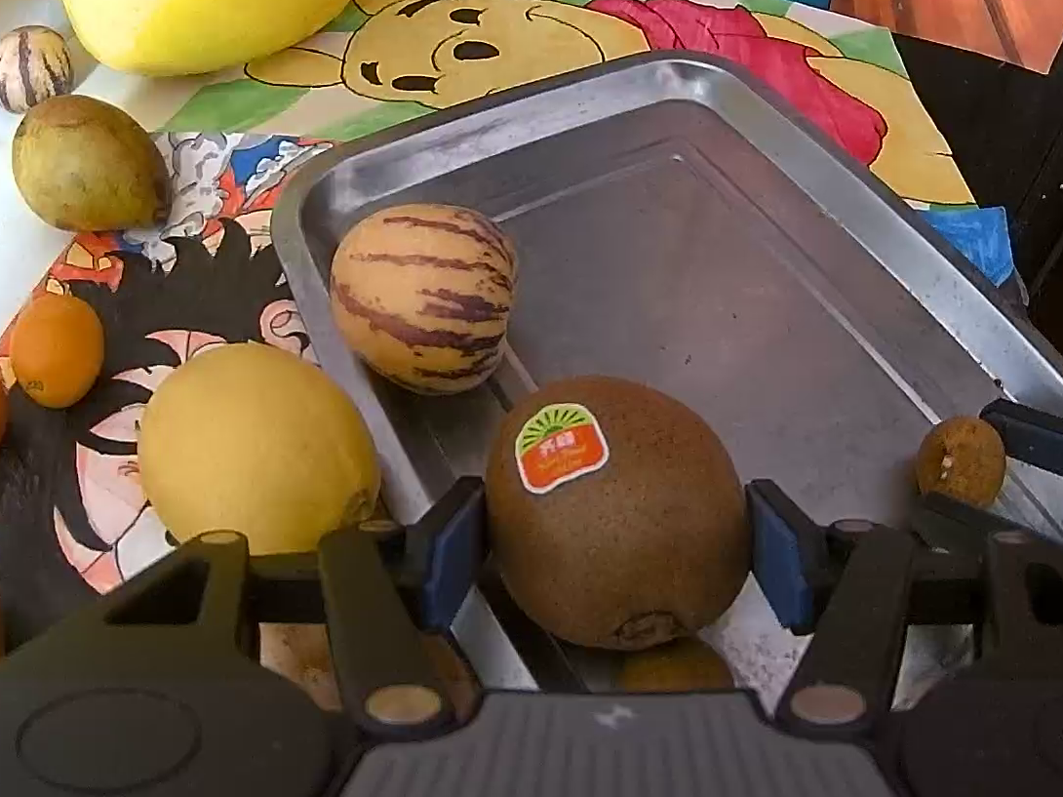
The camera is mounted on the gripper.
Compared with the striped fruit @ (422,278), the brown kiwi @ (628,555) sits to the right in the photo.
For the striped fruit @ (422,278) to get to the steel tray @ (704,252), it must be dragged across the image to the right.
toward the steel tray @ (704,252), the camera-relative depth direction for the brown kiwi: farther
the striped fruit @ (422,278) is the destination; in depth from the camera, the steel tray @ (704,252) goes closer
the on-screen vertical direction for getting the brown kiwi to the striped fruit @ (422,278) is up
